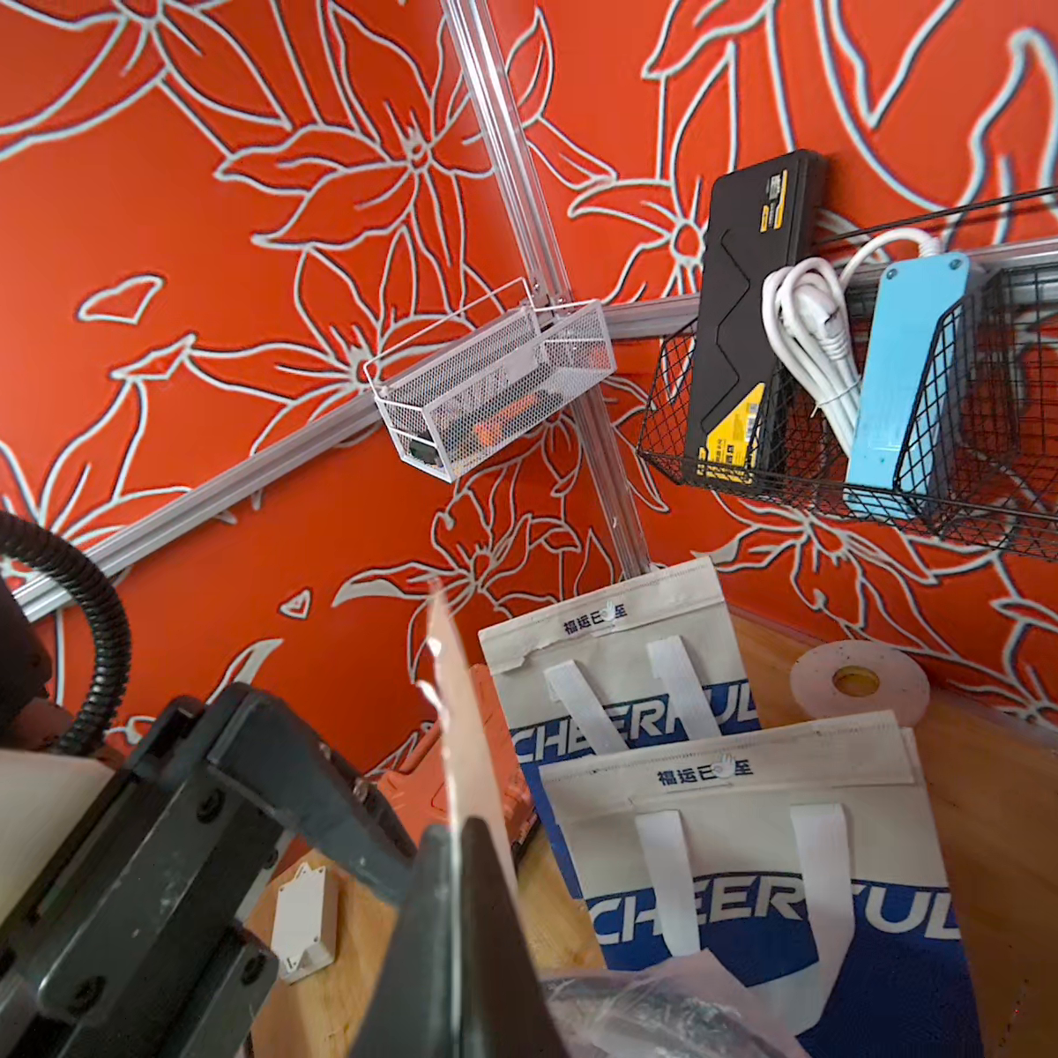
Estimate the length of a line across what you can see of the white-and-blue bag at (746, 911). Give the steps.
True size: about 19.1 cm
Edge pixels: (596, 934), (946, 881)
Apparent size = sqrt((946 - 596)^2 + (934 - 881)^2) = 354 px
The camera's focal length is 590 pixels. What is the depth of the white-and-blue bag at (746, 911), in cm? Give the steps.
Distance = focal length * true size / apparent size = 590 * 19.1 / 354 = 31.8 cm
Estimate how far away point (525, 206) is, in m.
0.763
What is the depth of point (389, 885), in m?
0.129
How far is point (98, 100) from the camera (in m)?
0.563
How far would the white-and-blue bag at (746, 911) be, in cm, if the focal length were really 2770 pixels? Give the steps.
Distance = focal length * true size / apparent size = 2770 * 19.1 / 354 = 149.5 cm
